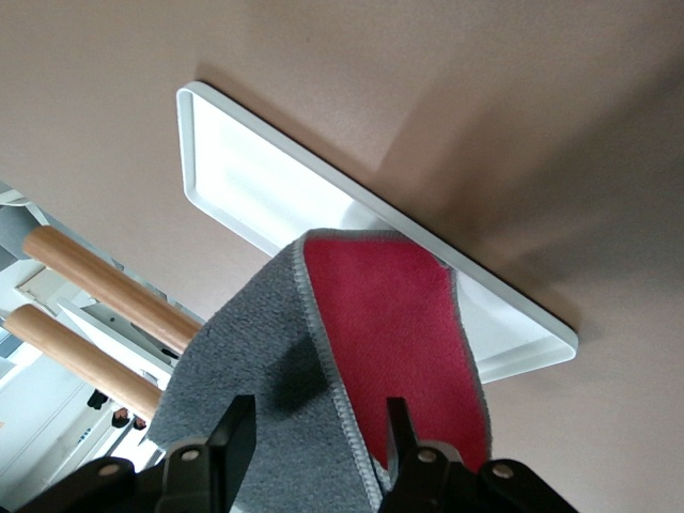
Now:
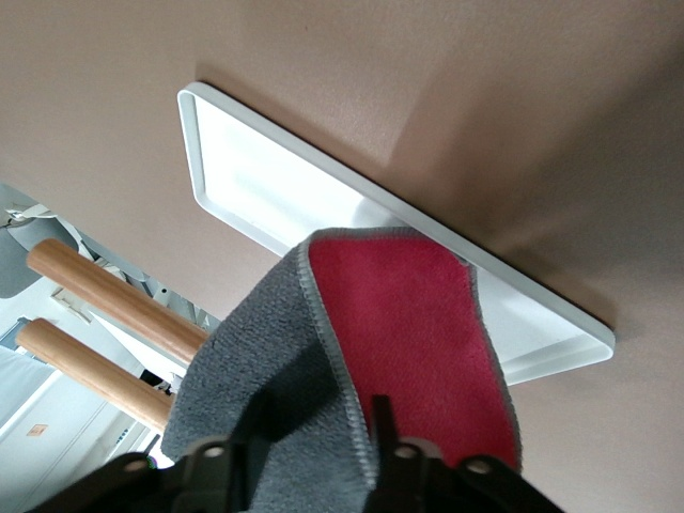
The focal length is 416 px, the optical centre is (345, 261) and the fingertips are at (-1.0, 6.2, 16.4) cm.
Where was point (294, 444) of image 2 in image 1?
[285, 429]
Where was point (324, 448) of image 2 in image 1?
[313, 436]
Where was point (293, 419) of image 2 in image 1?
[283, 408]
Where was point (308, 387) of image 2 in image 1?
[297, 379]
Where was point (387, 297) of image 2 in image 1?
[372, 296]
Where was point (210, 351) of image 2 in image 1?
[204, 339]
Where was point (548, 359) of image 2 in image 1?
[517, 359]
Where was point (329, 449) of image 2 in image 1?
[318, 438]
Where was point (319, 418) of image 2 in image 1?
[308, 408]
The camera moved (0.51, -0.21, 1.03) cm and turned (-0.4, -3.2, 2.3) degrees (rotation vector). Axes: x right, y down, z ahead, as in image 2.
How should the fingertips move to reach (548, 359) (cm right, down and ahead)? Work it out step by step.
In image 1: (517, 359)
Lens distortion: small
Corrected for the turn = (517, 359) rotated by (0.4, 3.2, -2.3) degrees = (548, 351)
Parallax in y = 351 - 359 = -8 px, too small to triangulate
Depth by eye ~ 22.0 cm
Right of the camera ~ 10.9 cm
Down from the camera ~ 5.3 cm
From the fingertips = (right, down, depth) - fingertips = (10.9, 5.3, 22.0) - (-1.0, 6.2, 16.4) = (11.9, -0.9, 5.6) cm
Between the fingers? no
